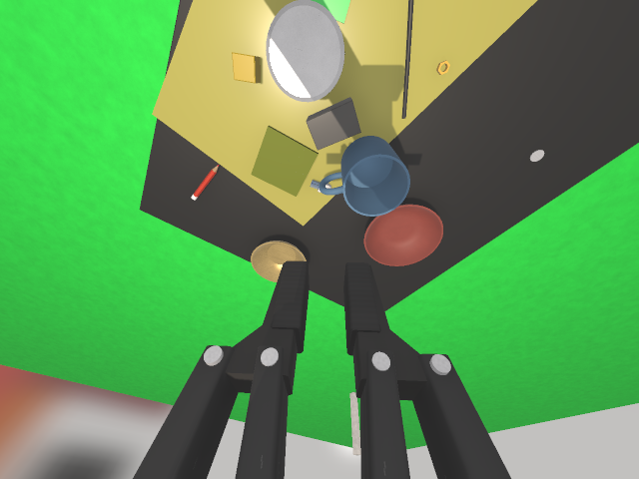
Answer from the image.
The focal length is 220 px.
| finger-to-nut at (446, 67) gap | 34.8 cm. |
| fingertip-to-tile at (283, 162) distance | 31.9 cm. |
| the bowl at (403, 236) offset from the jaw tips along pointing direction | 30.4 cm. |
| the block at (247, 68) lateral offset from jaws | 10.6 cm to the left. |
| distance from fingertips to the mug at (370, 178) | 32.5 cm. |
